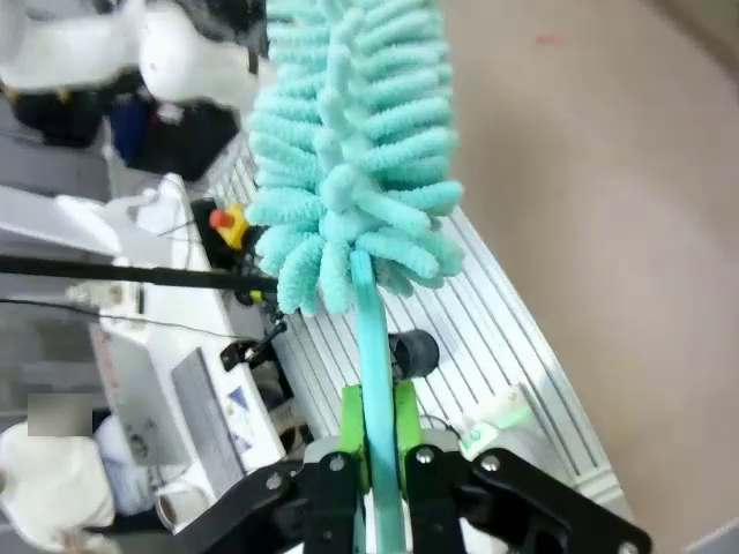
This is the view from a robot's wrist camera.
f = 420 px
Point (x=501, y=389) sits 23 in from the camera.
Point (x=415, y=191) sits 5 in from the camera.
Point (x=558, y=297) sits 17 in from the camera.
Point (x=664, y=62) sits 14 in from the camera.
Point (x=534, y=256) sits 17 in from the camera.
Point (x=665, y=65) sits 14 in from the camera.
